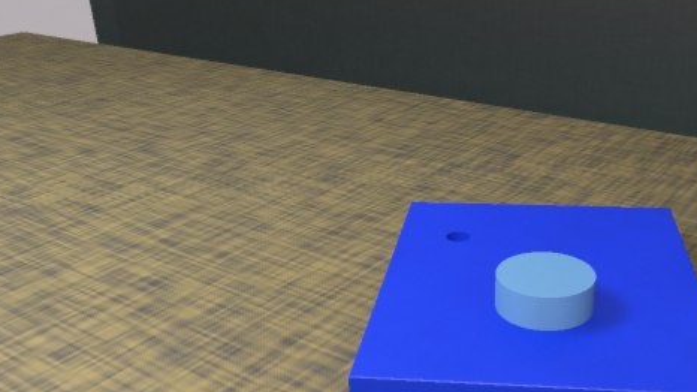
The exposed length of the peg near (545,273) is 0.7 inches.
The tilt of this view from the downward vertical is 68 deg.
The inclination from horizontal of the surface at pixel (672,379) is 0 deg.
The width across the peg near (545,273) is 1.9 inches.
